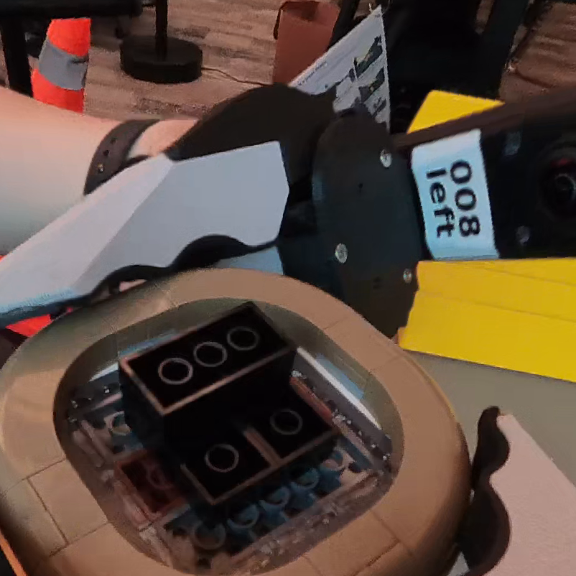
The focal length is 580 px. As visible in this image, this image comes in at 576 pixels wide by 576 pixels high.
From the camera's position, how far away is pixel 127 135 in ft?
0.97

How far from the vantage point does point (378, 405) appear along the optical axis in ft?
0.42

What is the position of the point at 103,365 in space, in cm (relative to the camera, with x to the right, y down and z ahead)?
(-4.2, 1.8, 12.8)

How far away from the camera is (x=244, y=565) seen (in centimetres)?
9.7

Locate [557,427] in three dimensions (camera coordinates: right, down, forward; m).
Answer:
(0.173, 0.094, 0.378)

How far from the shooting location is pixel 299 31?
2.87 meters

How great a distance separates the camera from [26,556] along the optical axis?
9.0 centimetres

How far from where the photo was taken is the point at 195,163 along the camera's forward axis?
5.98 inches

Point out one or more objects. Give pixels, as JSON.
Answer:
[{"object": "ring we saw black bricks", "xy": [216, 404]}]

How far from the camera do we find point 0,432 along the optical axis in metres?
0.10

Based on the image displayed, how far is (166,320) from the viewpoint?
0.451 feet
